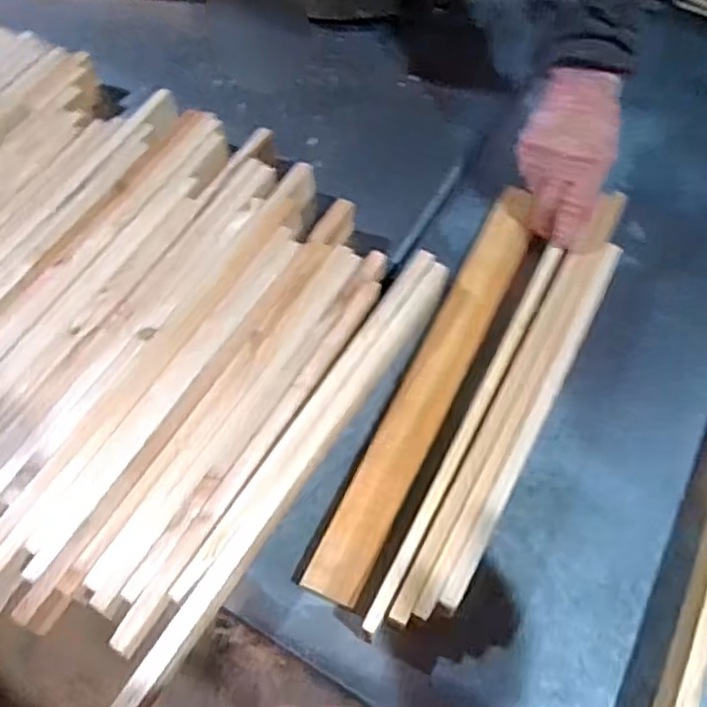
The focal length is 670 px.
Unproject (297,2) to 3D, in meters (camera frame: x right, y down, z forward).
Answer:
(-0.077, -0.482, 0.918)

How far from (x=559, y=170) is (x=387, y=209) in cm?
21.0

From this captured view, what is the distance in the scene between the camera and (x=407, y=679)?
0.551 metres

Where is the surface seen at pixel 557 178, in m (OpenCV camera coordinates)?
(0.211, -0.181, 0.693)

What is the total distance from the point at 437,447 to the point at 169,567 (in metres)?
0.257

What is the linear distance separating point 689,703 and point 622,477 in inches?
7.90

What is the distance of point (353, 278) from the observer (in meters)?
0.689

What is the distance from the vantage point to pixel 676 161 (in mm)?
851

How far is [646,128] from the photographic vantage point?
874mm

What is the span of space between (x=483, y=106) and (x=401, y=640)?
2.192 feet

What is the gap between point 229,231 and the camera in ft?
2.367

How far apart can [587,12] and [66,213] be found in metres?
0.580

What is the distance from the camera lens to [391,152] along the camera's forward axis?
2.825 feet

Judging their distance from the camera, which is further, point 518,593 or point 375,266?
point 375,266

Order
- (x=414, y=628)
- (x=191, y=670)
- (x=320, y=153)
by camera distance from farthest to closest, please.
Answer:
(x=191, y=670) → (x=320, y=153) → (x=414, y=628)

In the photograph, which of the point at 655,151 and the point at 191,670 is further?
the point at 191,670

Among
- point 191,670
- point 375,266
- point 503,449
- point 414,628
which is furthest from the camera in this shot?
point 191,670

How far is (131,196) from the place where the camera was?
29.02 inches

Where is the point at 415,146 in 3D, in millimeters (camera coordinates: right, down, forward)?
(81, -269, 866)

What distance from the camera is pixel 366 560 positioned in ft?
1.908

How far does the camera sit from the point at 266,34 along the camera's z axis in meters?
0.949

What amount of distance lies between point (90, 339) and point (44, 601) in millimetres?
244

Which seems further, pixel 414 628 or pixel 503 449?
pixel 503 449
